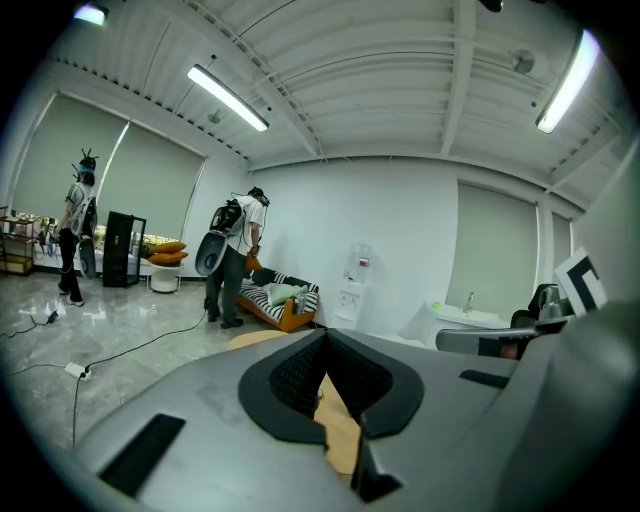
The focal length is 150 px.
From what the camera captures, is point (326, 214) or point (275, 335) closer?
point (275, 335)

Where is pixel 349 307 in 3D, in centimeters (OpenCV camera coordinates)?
(28.6, 57.8, 163.0)

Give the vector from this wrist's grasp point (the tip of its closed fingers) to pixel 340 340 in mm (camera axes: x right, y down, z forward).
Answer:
(3, 1, -21)

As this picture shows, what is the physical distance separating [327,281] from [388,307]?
0.871 metres

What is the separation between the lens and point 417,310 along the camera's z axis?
1.580m

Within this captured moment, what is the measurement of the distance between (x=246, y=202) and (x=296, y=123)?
1.235m

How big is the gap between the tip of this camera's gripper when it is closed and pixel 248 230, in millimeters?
1657

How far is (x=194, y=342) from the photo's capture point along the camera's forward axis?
1.034 metres

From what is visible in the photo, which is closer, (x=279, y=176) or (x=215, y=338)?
(x=215, y=338)

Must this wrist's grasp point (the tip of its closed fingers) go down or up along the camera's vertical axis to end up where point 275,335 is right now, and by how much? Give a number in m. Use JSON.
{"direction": "down", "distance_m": 0.495}

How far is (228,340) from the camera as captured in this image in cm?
126.8

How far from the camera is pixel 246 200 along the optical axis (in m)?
1.487

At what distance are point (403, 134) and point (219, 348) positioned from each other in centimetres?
319.8

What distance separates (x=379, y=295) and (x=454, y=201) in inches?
60.49

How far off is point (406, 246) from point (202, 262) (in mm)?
2257

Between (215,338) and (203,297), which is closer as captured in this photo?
(215,338)

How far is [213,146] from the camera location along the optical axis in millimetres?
2142

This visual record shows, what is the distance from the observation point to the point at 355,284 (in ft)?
5.464

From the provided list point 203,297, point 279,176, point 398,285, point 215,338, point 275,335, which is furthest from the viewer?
point 279,176

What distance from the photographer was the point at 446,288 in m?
1.467

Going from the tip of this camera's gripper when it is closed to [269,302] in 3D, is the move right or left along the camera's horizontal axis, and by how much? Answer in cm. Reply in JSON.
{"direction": "left", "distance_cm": 63.6}

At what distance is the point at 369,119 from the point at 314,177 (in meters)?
1.219

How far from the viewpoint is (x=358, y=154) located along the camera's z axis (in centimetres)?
193.0

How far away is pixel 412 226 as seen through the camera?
1.694 m

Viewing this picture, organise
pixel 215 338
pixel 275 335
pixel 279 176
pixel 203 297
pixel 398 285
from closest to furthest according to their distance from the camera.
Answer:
pixel 275 335 < pixel 215 338 < pixel 398 285 < pixel 203 297 < pixel 279 176

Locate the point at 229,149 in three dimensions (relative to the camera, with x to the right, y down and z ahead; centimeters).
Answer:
(-195.2, -220.7, 243.8)

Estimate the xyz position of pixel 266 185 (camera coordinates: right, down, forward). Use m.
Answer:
(-1.171, -1.440, 2.806)
